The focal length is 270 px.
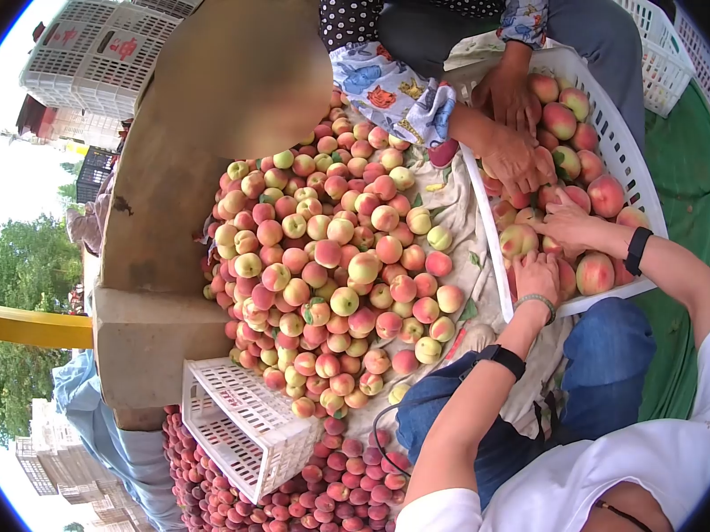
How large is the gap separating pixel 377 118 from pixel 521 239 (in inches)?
12.44

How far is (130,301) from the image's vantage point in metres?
0.802

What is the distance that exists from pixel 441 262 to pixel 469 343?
0.735 ft

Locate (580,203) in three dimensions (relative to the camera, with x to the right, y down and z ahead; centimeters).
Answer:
(38.6, -10.6, 33.8)

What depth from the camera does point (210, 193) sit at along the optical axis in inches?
40.43

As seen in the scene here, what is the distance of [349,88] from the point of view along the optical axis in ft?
1.095

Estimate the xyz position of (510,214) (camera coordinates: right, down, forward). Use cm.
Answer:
(32.5, -10.8, 49.9)

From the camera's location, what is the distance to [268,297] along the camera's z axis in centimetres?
68.8

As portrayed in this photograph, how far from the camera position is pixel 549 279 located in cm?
31.4

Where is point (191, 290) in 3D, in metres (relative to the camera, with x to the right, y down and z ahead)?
(-0.774, 0.117, 1.122)

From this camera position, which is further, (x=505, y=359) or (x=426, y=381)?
(x=426, y=381)

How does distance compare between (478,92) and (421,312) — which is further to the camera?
(421,312)

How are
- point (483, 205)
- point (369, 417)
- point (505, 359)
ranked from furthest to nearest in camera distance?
point (369, 417)
point (483, 205)
point (505, 359)

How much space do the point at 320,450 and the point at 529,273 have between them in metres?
0.878

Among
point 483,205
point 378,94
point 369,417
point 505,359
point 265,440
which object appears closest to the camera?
point 505,359

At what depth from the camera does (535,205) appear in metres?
0.440

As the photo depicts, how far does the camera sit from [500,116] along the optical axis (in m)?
0.393

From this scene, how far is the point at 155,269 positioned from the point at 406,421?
1166mm

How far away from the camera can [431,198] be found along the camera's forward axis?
2.481ft

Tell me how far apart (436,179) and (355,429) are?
858 mm

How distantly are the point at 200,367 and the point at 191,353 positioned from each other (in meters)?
0.066

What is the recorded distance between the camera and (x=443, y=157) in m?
0.729

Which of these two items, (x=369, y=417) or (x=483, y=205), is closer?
(x=483, y=205)
